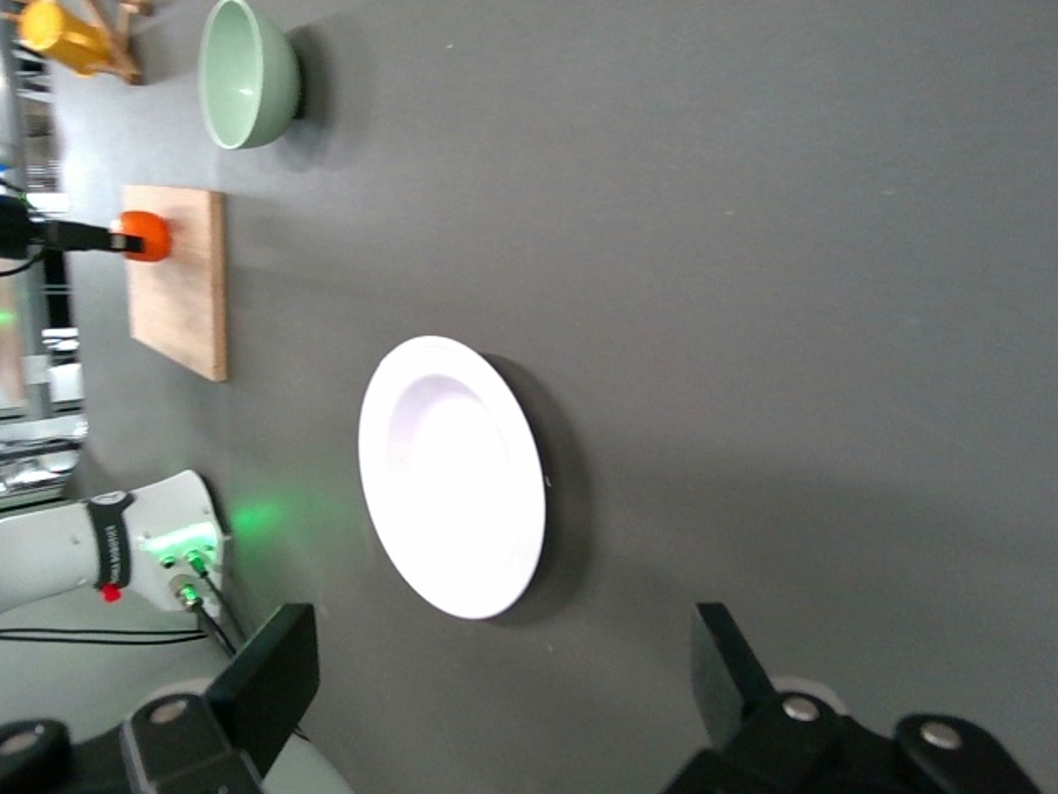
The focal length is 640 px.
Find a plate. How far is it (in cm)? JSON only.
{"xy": [450, 462], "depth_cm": 52.1}
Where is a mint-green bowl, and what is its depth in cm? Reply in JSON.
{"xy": [233, 106], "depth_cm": 64.9}
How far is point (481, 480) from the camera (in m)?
0.49
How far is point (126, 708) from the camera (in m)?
0.80
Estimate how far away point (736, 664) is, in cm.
11.9
